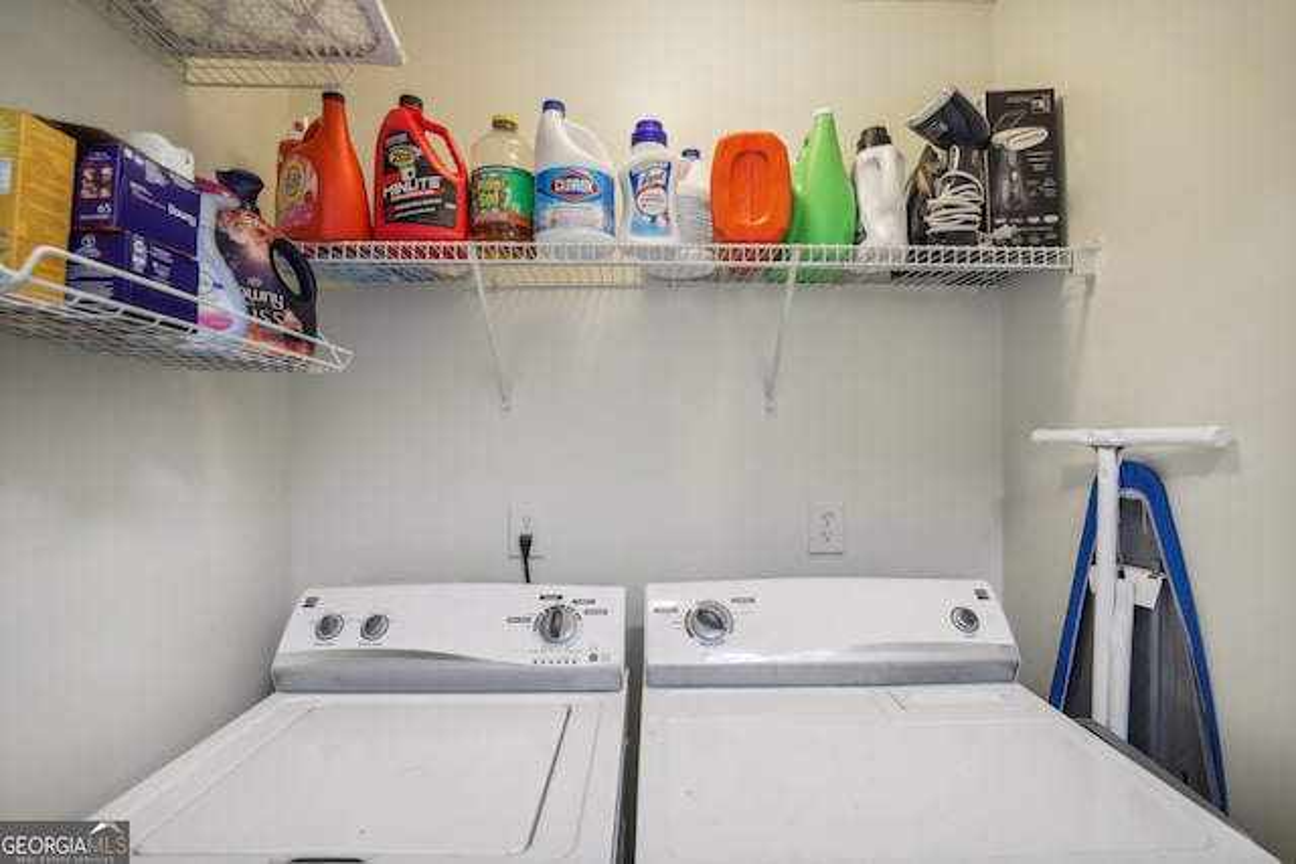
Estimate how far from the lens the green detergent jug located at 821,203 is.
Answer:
130.4cm
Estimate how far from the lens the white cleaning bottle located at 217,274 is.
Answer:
99.2cm
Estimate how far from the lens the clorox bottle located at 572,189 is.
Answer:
123.4cm
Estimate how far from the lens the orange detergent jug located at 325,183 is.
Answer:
125.8cm
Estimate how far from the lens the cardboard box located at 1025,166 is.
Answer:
132.6cm
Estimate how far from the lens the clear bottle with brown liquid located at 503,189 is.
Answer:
127.2cm
